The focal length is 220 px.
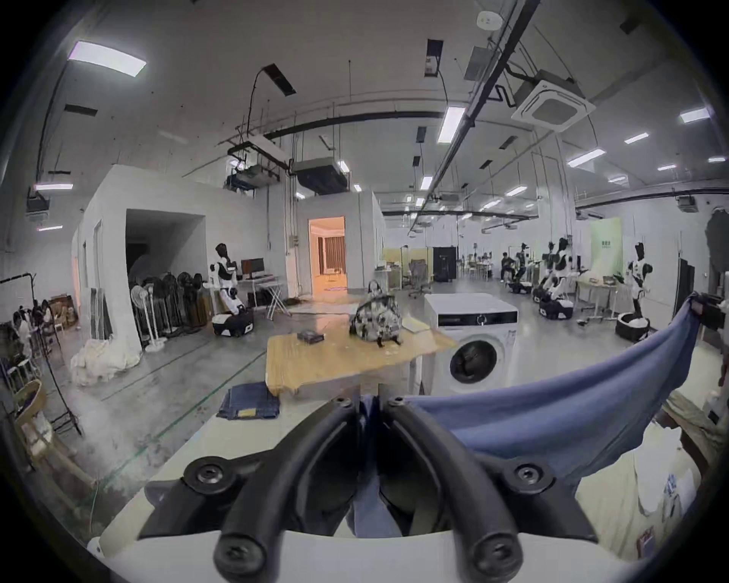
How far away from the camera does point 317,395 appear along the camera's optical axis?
938 mm

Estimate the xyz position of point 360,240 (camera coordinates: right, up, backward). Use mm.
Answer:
(-136, 1491, -6151)

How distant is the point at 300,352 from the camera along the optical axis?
1.069 meters

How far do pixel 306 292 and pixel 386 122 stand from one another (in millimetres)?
5618

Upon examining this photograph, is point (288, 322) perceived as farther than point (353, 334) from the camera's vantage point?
Yes

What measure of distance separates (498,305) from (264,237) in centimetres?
596.0

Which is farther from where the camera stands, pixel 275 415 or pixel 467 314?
pixel 467 314

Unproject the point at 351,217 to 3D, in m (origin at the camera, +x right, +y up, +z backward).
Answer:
(-0.380, 2.176, -6.061)

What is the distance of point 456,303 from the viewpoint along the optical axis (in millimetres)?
1502

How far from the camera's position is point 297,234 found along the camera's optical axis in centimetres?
625.2

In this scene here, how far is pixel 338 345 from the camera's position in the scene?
1.146 m

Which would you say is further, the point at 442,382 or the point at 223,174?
the point at 223,174

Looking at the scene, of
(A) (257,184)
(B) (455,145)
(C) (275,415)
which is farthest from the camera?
(A) (257,184)

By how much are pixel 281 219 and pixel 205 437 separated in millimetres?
5883

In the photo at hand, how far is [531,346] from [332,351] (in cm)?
282.0

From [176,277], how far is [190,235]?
1.127 meters

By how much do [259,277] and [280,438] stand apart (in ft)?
17.048

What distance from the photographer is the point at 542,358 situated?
6.575 ft

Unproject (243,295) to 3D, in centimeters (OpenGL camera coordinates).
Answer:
(-309.2, -8.3, -499.1)

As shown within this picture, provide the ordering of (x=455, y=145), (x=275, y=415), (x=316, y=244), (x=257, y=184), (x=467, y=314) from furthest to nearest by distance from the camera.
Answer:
(x=316, y=244) → (x=257, y=184) → (x=455, y=145) → (x=467, y=314) → (x=275, y=415)

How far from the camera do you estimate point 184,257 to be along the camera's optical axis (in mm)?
3872

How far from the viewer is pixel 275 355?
40.28 inches

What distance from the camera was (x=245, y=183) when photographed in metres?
4.681
